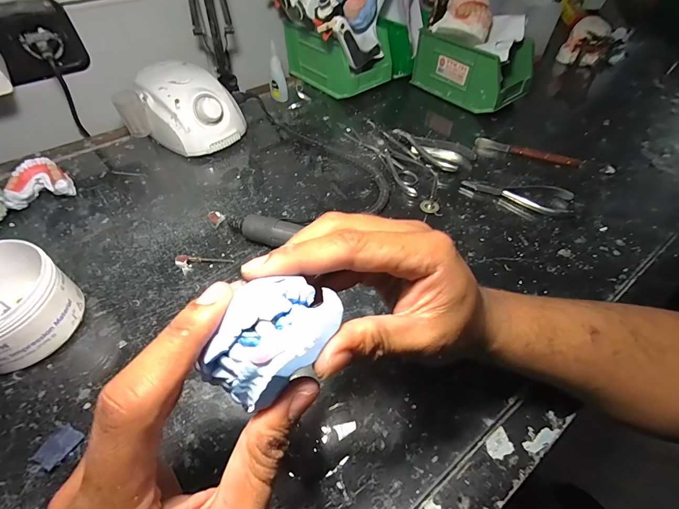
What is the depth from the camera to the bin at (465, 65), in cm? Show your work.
Edges: (413, 65), (532, 76)
Real span across the view ≈ 19.8 cm
Apparent span = √((532 - 413)² + (76 - 65)²) = 120 px
Focal length ≈ 330 px
Depth = focal length × real span / apparent span = 330 × 19.8 / 120 = 54.5 cm
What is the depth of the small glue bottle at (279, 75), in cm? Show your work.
Edges: (271, 40), (279, 102)
Real span across the view ≈ 10.0 cm
Apparent span = √((279 - 271)² + (102 - 40)²) = 63 px
Depth = focal length × real span / apparent span = 330 × 10.0 / 63 = 52.4 cm
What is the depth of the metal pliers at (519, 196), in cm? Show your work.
Edges: (461, 186), (573, 193)
Real span across the view ≈ 13.6 cm
Apparent span = √((573 - 461)² + (193 - 186)²) = 112 px
Depth = focal length × real span / apparent span = 330 × 13.6 / 112 = 40.1 cm
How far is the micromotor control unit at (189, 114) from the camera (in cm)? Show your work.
Edges: (169, 60), (205, 155)
Real span across the view ≈ 14.0 cm
Apparent span = √((205 - 169)² + (155 - 60)²) = 102 px
Depth = focal length × real span / apparent span = 330 × 14.0 / 102 = 45.3 cm
